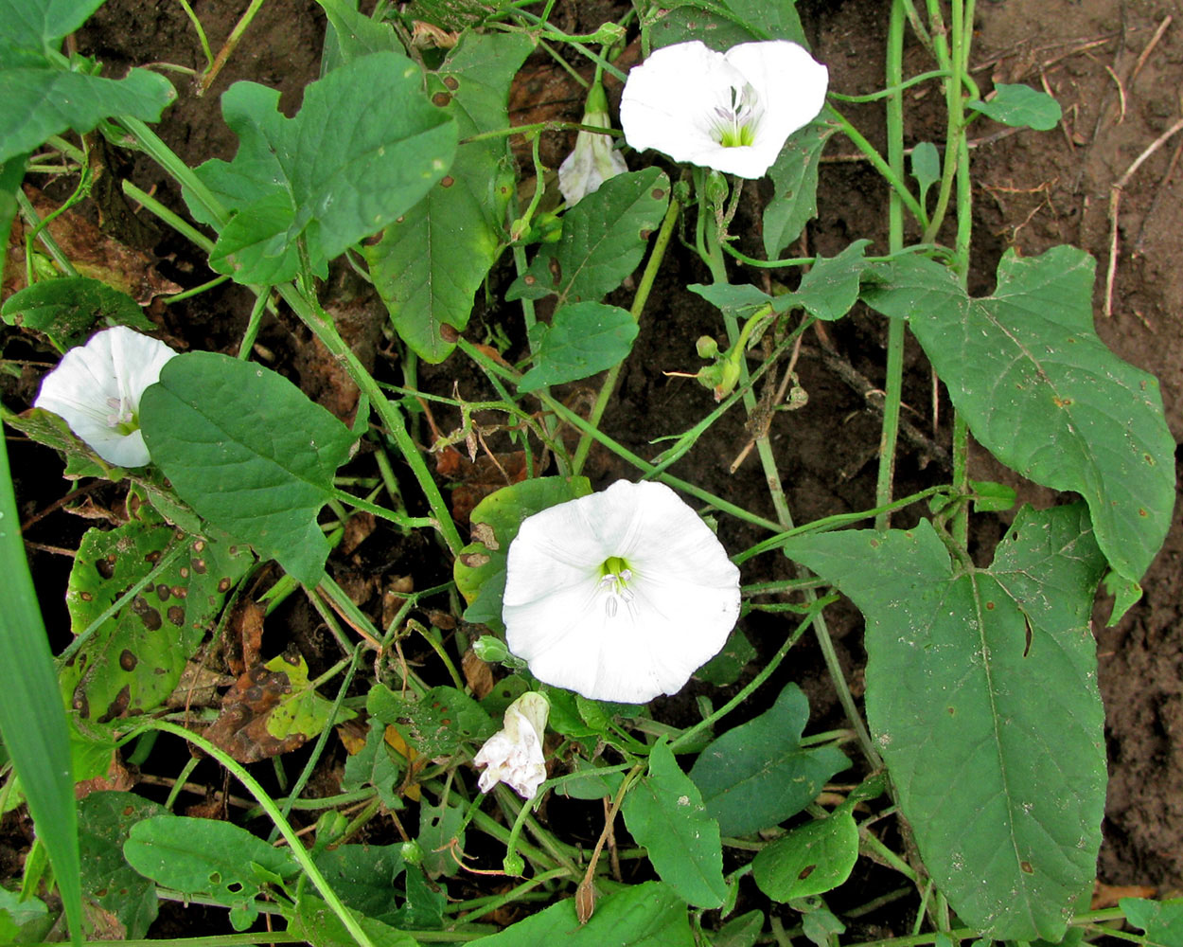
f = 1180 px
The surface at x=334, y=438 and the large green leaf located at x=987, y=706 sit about 7.5 cm from each other.
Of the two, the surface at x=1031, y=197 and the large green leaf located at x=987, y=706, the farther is the surface at x=1031, y=197.
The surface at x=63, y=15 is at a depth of 10.6 cm.
